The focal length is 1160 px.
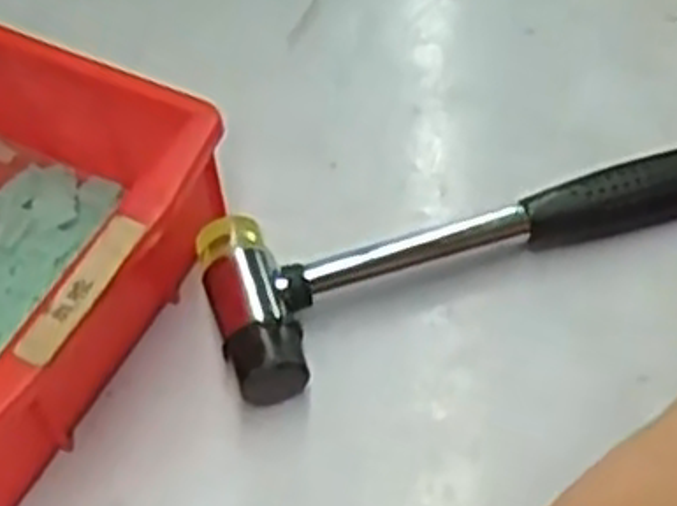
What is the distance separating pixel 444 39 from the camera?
441mm

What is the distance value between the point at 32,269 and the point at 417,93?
15.0cm

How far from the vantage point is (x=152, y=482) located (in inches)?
13.99

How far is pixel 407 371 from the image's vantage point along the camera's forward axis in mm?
369

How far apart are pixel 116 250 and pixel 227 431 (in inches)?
2.79

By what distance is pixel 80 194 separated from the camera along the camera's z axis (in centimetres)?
40.8

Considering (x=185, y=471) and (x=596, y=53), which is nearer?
(x=185, y=471)

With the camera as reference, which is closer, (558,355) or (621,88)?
(558,355)

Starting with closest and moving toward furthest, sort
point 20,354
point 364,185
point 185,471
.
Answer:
point 20,354 < point 185,471 < point 364,185

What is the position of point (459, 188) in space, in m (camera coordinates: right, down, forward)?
(0.043, -0.023, 0.408)

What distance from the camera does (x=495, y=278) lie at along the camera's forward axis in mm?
383

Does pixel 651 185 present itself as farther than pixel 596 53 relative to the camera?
No

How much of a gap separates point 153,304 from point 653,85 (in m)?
0.200

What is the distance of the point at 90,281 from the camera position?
1.047ft

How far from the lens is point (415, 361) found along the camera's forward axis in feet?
1.215

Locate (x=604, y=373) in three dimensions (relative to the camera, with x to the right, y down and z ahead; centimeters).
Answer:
(8.3, 3.8, 36.1)

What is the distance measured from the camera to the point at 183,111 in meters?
0.356

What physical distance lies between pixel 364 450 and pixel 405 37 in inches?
6.63

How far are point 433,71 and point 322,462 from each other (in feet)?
0.521

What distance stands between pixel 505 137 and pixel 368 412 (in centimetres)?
12.2

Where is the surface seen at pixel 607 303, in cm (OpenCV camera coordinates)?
(8.8, 1.6, 37.6)

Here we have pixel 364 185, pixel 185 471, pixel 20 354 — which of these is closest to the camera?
pixel 20 354

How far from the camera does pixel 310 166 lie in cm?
42.1
